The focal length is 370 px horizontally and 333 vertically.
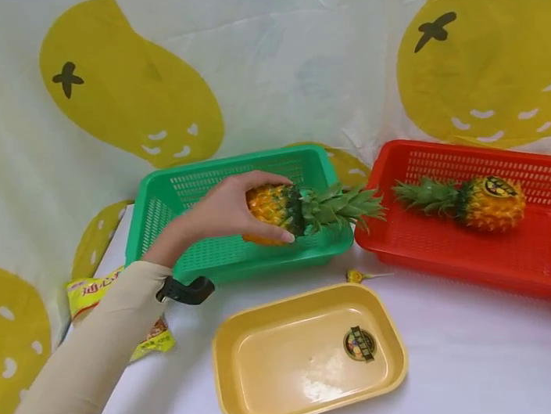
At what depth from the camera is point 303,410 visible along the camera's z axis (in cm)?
46.9

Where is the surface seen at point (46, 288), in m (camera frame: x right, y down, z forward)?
(-0.363, 0.143, 0.605)

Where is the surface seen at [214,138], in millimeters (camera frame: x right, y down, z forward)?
(-108, -136, 660)

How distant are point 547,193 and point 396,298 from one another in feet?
1.100

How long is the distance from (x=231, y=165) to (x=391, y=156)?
30.0 centimetres

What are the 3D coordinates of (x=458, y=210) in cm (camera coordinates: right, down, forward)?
(29.7, 0.6, 57.7)

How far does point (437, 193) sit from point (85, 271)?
2.151 feet

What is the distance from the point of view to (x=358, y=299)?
1.835ft

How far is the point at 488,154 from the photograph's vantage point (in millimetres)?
617

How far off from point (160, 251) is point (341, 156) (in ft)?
1.341

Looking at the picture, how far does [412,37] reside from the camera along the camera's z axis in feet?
1.612

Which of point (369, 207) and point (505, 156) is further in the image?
point (505, 156)

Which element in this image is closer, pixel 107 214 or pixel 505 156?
pixel 505 156

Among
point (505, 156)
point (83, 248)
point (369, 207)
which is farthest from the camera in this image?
point (83, 248)

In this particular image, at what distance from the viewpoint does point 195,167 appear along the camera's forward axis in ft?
2.299

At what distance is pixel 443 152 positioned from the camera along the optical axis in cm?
63.9

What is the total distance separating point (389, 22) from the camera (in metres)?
0.480

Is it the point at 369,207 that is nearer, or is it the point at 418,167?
the point at 369,207

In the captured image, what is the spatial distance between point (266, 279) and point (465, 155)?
423 mm

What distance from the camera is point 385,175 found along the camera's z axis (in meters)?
0.682

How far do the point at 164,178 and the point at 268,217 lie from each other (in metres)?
0.314

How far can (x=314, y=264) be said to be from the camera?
24.41 inches

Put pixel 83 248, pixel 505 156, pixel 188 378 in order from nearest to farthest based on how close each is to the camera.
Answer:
1. pixel 188 378
2. pixel 505 156
3. pixel 83 248
